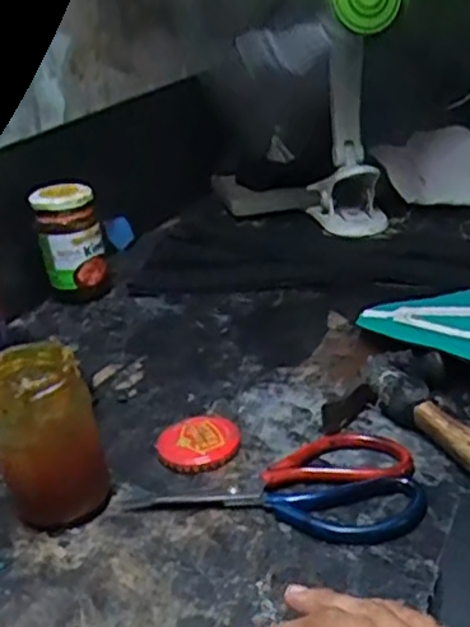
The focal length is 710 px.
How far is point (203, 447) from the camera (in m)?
0.52
